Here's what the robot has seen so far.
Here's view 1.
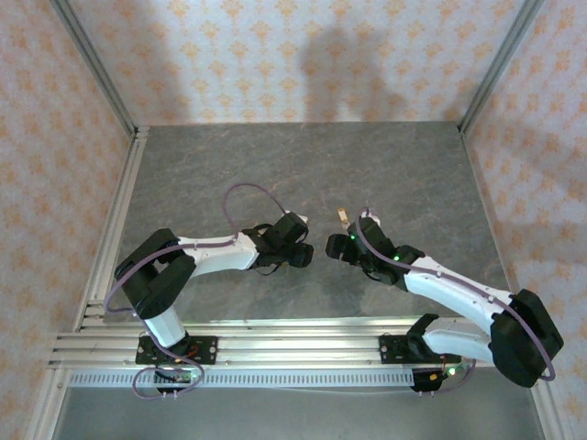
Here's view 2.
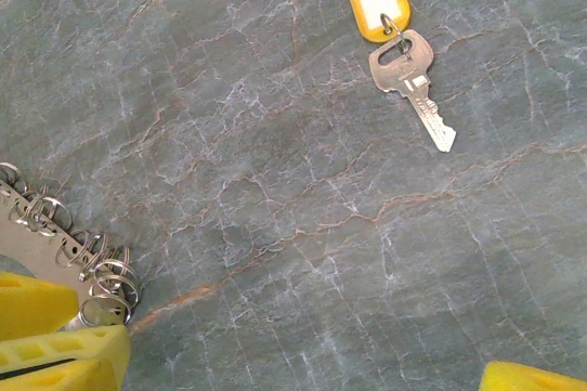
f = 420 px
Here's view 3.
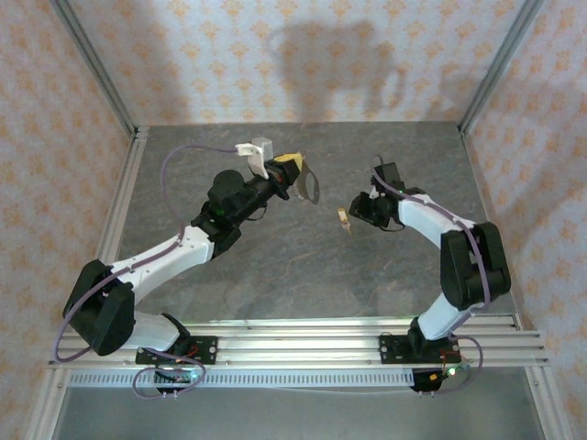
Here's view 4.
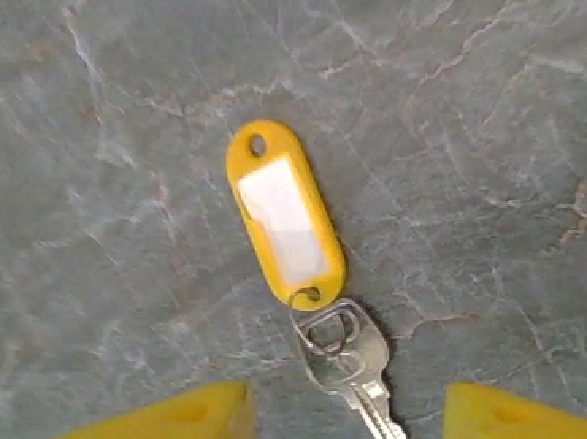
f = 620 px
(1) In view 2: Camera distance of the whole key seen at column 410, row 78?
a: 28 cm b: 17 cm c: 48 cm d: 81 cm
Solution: b
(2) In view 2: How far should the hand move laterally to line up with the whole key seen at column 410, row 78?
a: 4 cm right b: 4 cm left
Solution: a
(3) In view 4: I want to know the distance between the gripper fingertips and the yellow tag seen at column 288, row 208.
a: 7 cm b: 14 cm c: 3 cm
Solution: a
